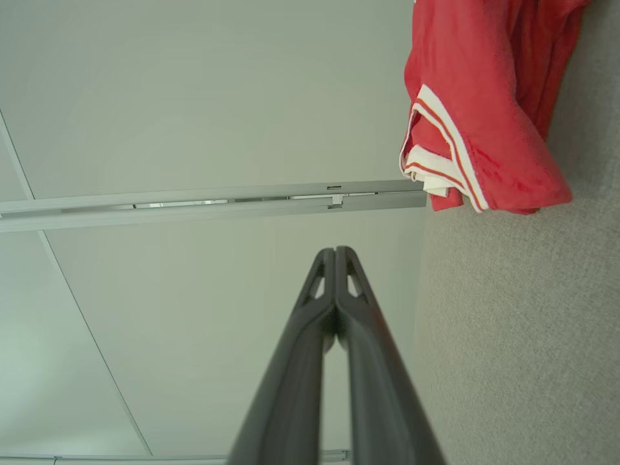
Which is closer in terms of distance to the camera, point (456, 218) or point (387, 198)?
point (456, 218)

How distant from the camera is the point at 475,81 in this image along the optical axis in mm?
135

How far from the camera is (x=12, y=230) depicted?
0.515 meters

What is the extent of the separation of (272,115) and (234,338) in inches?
16.01

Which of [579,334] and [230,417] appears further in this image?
[230,417]

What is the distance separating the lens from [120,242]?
20.64 inches

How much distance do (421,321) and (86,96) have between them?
534mm

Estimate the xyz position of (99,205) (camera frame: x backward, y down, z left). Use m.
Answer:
(-0.498, -0.041, 0.324)

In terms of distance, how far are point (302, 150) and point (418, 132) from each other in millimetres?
269

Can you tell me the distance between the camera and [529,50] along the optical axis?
0.481ft

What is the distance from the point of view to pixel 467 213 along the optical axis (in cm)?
24.1

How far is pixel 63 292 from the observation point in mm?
569

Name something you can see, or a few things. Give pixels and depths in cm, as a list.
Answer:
- garment (481,110): 13.8 cm

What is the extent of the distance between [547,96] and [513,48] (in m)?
0.029

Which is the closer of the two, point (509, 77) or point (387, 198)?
point (509, 77)

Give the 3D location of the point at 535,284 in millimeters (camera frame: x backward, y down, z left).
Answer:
(-173, 29, -127)

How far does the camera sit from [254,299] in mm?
571

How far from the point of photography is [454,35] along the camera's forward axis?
5.31 inches
